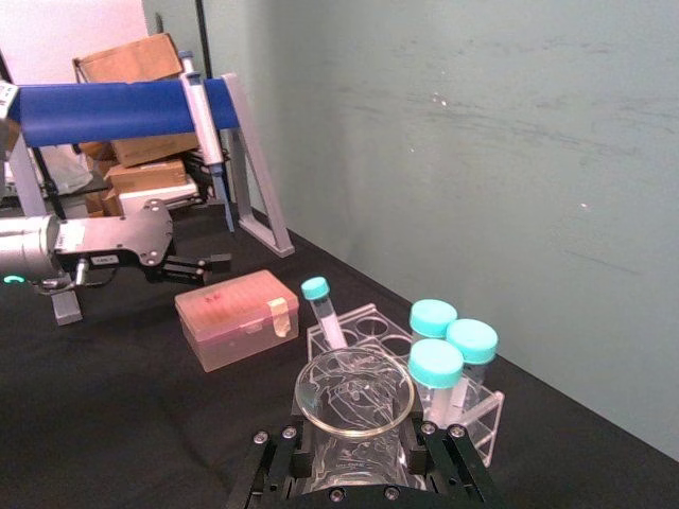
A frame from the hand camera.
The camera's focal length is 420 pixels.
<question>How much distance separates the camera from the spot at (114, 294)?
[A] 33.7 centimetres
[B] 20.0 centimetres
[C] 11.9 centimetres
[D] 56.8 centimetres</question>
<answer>D</answer>
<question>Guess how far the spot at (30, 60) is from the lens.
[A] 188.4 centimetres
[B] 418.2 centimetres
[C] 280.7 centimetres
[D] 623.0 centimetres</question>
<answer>A</answer>
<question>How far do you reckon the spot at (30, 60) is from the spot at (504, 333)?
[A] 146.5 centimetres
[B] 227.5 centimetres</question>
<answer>B</answer>
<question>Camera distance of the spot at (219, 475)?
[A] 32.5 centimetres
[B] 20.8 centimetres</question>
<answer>A</answer>
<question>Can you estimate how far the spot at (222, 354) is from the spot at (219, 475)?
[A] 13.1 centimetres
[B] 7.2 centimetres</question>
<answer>A</answer>
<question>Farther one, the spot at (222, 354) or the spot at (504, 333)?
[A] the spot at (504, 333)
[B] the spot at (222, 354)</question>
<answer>A</answer>
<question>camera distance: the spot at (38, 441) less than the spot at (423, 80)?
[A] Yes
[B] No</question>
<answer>A</answer>
